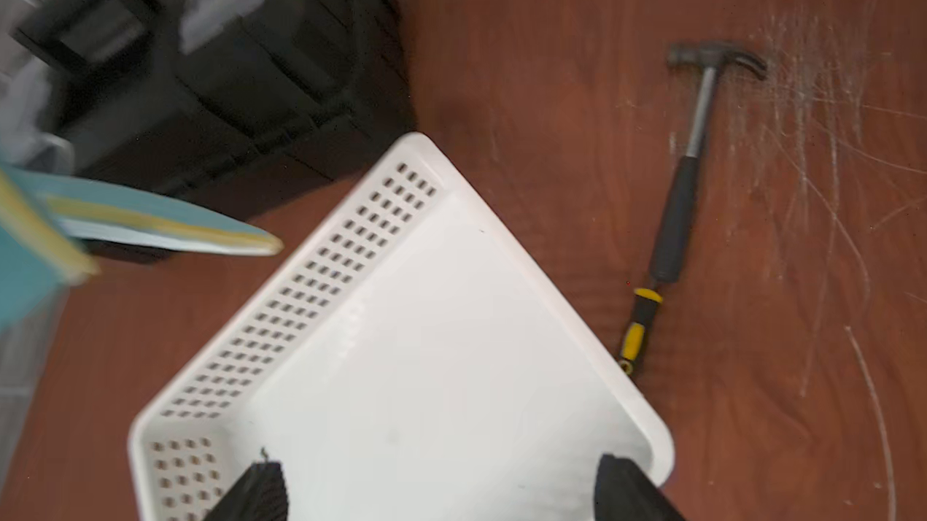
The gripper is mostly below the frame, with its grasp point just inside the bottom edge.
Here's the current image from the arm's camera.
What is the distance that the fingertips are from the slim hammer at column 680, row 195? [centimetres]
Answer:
29 centimetres
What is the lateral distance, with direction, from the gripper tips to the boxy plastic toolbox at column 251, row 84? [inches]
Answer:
Left by 6 inches
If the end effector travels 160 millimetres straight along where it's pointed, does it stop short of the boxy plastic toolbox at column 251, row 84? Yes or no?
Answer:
Yes
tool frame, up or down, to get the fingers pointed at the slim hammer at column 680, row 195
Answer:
Down
